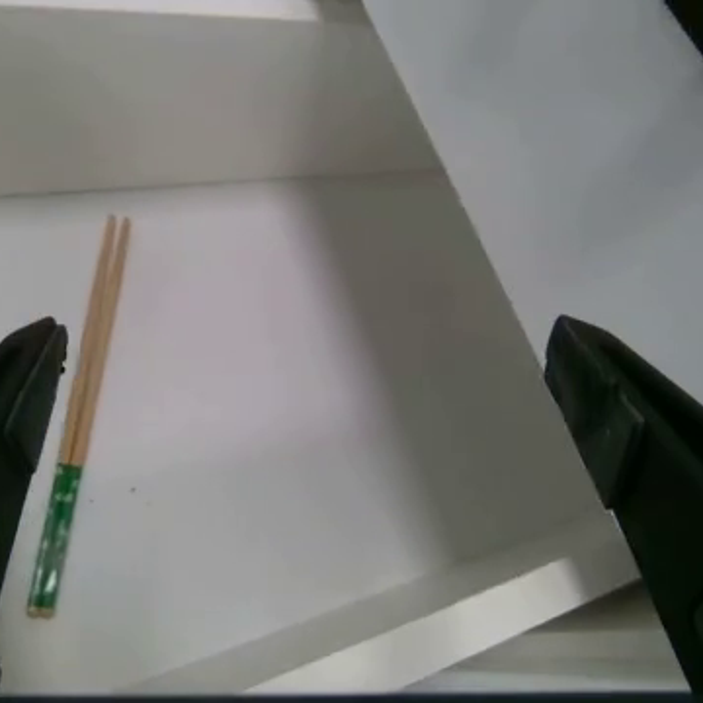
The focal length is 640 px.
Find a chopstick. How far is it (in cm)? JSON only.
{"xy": [108, 270], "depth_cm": 40.1}
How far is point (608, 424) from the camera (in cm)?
10.0
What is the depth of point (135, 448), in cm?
36.4
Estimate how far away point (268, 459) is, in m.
0.382
